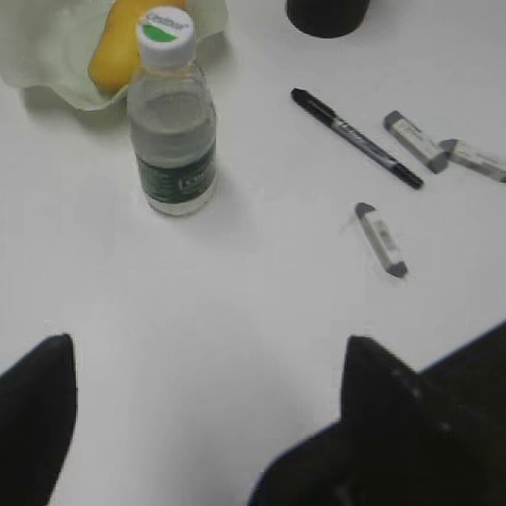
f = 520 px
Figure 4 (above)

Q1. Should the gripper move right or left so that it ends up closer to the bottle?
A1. left

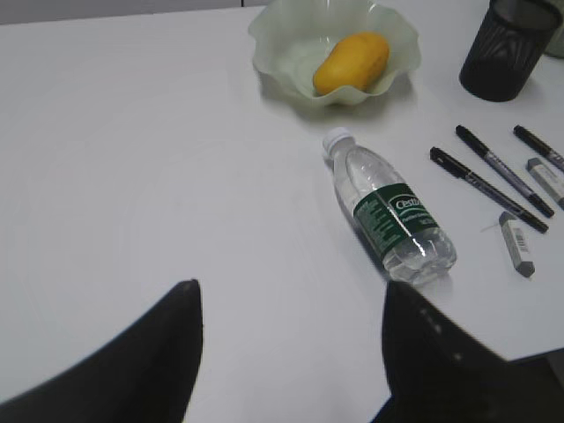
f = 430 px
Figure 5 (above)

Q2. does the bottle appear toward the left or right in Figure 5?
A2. right

